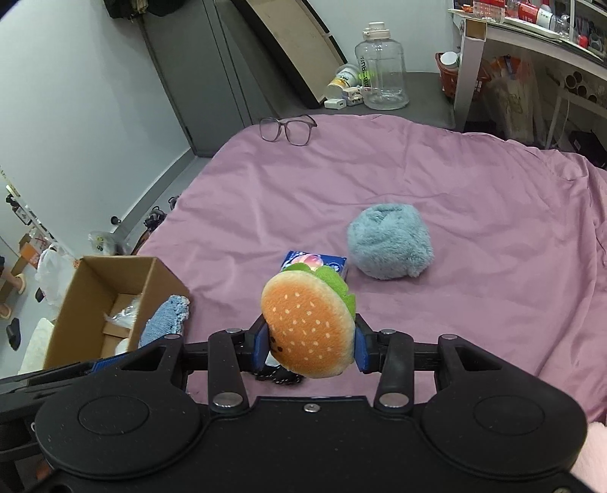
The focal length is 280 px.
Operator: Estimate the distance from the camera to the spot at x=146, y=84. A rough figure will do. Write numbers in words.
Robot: one hundred eleven centimetres
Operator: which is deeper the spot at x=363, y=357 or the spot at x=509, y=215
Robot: the spot at x=509, y=215
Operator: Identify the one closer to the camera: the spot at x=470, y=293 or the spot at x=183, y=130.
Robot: the spot at x=470, y=293
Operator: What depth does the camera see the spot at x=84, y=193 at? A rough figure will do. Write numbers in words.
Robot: ninety-eight centimetres
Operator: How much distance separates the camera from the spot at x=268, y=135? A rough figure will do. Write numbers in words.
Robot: fifty-five centimetres
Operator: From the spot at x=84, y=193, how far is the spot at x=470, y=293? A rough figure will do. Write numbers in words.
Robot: one hundred forty-four centimetres
